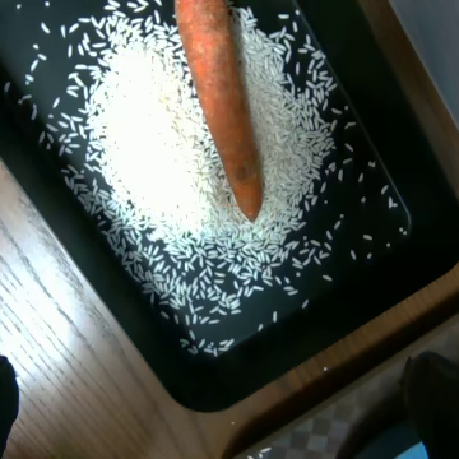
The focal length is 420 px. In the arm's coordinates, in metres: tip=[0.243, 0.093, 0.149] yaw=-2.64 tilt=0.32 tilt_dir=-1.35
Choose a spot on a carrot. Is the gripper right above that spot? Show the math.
Carrot: at (221, 75)
Spot straight below the gripper: (183, 248)
Error right in the image ~ 0.019 m
Error up in the image ~ 0.095 m
Image right, in the arm's axes = (cos(yaw), sin(yaw)) = (cos(-2.64), sin(-2.64)) = (-0.877, -0.481)
Image up, in the arm's axes = (-sin(yaw), cos(yaw)) = (0.481, -0.877)
Move = error right * image right + error up * image up = 0.019 * (-0.877, -0.481) + 0.095 * (0.481, -0.877) = (0.029, -0.092) m
New position = tip + move = (0.243, 0.093) + (0.029, -0.092) = (0.272, 0.001) m
Length of the move = sqrt(0.029**2 + (-0.092)**2) = 0.096 m
Lined up (within 0.02 m)? 0.096 >= 0.02, so no
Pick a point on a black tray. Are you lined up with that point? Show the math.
Black tray: at (212, 381)
Spot straight below the gripper: (183, 248)
Error right in the image ~ 0.018 m
Error up in the image ~ -0.080 m
Image right, in the arm's axes = (cos(yaw), sin(yaw)) = (cos(-2.64), sin(-2.64)) = (-0.877, -0.481)
Image up, in the arm's axes = (-sin(yaw), cos(yaw)) = (0.481, -0.877)
Move = error right * image right + error up * image up = 0.018 * (-0.877, -0.481) + (-0.080) * (0.481, -0.877) = (-0.054, 0.062) m
New position = tip + move = (0.243, 0.093) + (-0.054, 0.062) = (0.189, 0.155) m
Length of the move = sqrt((-0.054)**2 + 0.062**2) = 0.082 m
Lined up (within 0.02 m)? 0.082 >= 0.02, so no
